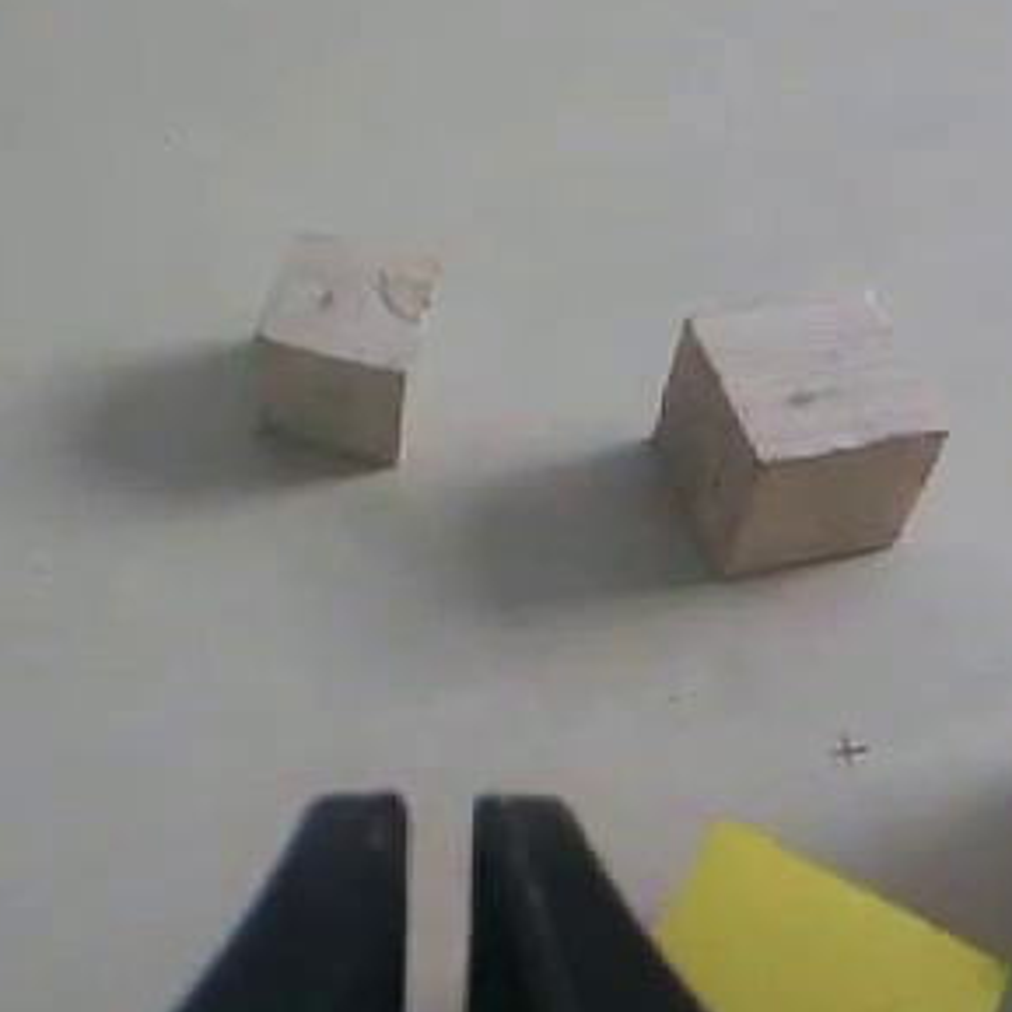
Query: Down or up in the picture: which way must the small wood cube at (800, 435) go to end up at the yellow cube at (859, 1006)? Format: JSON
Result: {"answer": "down"}
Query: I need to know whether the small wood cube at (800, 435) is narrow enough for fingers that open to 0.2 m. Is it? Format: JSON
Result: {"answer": true}
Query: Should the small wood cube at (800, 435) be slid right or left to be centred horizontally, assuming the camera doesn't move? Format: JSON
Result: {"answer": "left"}
